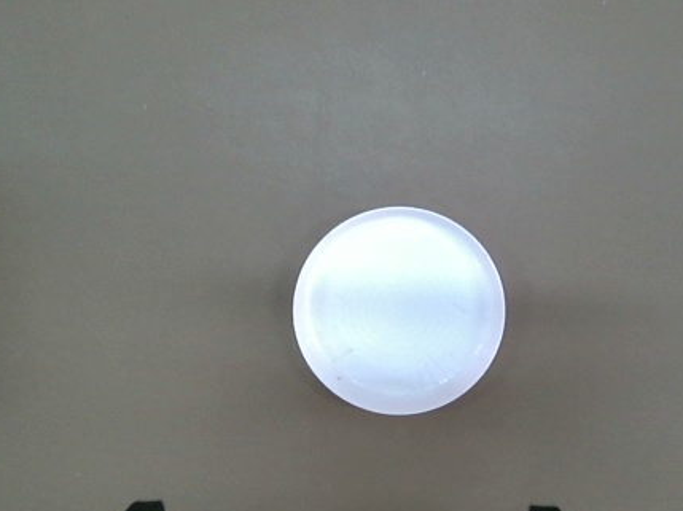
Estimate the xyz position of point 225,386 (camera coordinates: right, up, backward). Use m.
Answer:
(-0.106, -0.121, -0.570)

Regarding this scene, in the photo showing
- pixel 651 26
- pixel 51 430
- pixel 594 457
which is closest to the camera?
pixel 651 26

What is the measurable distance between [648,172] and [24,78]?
0.55m

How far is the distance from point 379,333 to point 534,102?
241 millimetres

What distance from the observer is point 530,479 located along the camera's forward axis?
0.55m

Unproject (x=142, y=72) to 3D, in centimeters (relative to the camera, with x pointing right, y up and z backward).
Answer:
(-17.0, 15.6, -55.4)

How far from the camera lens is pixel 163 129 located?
1.826ft

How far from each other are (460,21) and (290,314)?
292mm

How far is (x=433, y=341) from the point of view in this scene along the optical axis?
54.5cm

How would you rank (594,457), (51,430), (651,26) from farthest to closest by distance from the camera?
1. (51,430)
2. (594,457)
3. (651,26)

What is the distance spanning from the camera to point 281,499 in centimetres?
57.4

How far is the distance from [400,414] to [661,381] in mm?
240

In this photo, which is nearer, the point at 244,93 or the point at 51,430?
the point at 244,93

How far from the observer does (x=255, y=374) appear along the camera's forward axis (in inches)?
22.32

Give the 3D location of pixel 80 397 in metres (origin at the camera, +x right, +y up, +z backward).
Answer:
(-0.242, -0.133, -0.584)

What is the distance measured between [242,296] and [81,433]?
20.4 centimetres

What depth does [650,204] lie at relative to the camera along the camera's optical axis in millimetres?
520

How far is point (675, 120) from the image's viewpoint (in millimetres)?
512

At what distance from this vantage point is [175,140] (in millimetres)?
557

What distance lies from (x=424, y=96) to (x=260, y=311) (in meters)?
0.24

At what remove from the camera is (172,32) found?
1.800ft

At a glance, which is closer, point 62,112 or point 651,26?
point 651,26

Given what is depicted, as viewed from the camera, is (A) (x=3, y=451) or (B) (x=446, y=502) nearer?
(B) (x=446, y=502)
